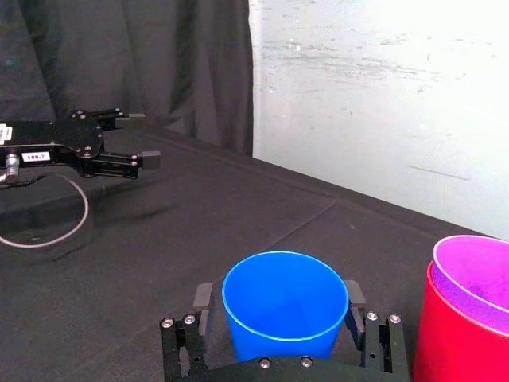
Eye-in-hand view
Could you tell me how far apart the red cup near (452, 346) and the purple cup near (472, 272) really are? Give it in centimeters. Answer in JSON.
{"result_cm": 5.5}

